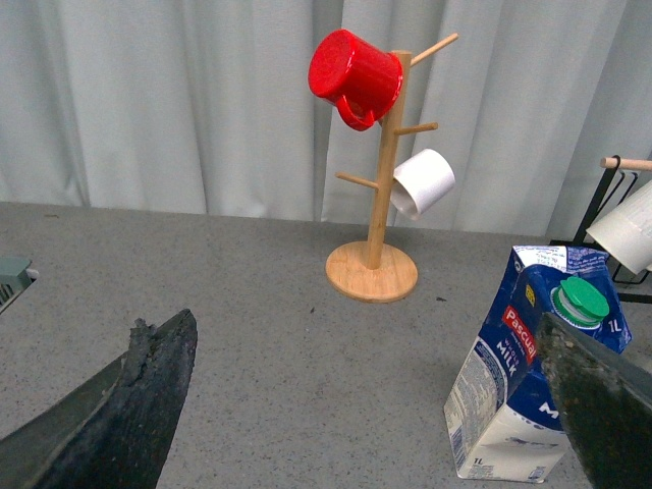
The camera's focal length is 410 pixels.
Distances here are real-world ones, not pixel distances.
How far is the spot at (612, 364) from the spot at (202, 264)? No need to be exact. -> About 55 cm.
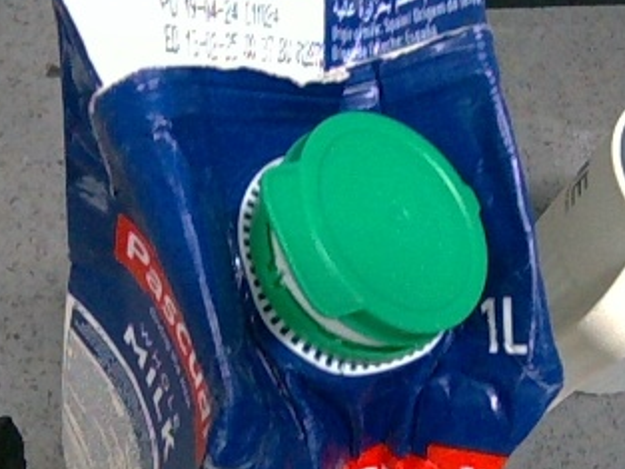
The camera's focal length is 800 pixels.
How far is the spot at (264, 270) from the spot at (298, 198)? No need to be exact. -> About 1 cm.
